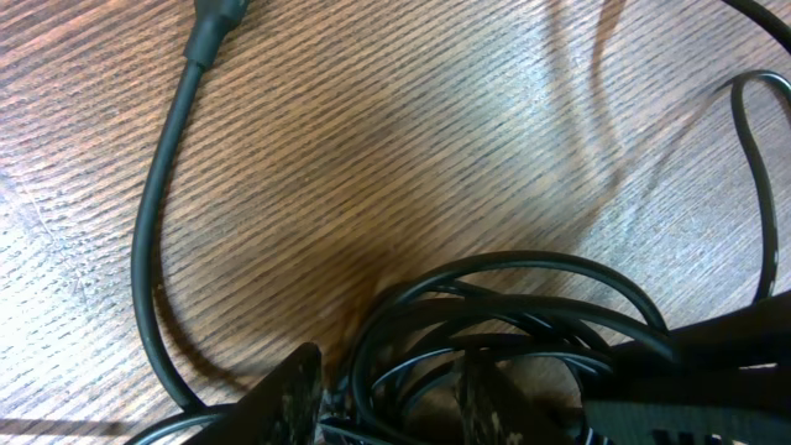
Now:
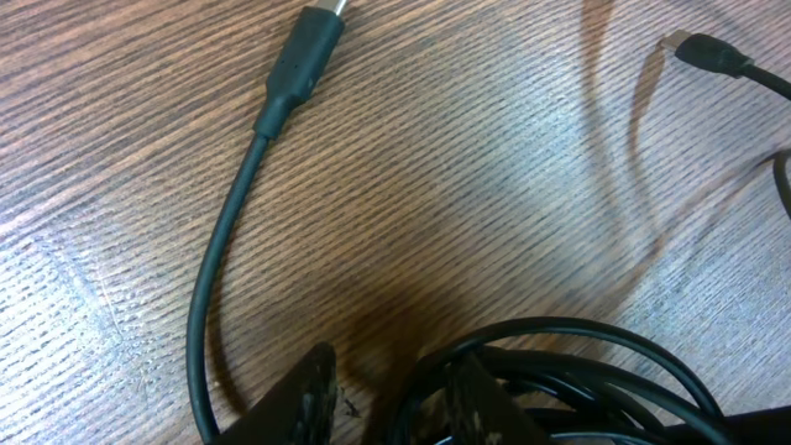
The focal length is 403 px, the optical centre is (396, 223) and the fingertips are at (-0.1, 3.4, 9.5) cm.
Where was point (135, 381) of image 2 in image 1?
[71, 283]
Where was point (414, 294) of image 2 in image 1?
[372, 240]
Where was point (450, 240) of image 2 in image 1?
[409, 184]
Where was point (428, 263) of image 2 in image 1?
[386, 208]
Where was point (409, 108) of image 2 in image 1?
[362, 35]
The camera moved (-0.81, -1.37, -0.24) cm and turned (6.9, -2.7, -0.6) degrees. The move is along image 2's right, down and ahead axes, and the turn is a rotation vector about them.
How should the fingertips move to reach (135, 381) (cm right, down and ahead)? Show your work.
Match in image 1: (71, 283)
Lens distortion: small
Corrected for the turn = (71, 283) rotated by (-6.9, 2.7, 0.6) degrees = (93, 327)
Disparity in y = 327 − 381 = -54 px
Pixels from centre = 327 − 223 = 104 px
Depth = (focal length × move down − pixels from centre × move ahead) ÷ disparity = (403 × (-1.37) − 104 × (-0.24)) ÷ (-54) = (-552.11 − (-24.96)) ÷ (-54) = -527.15 ÷ (-54) = 9.8 cm
Right of the camera = (x − centre x) × depth ÷ focal length = (135 − 396) × 9.8 ÷ 403 = -6.3 cm
Down from the camera = (y − centre y) × depth ÷ focal length = (381 − 223) × 9.8 ÷ 403 = 3.8 cm
Offset = (right, down, depth) − fingertips = (-6.3, 3.8, 9.8) − (-0.1, 3.4, 9.5) = (-6.2, 0.4, 0.3) cm
Between the fingers? no
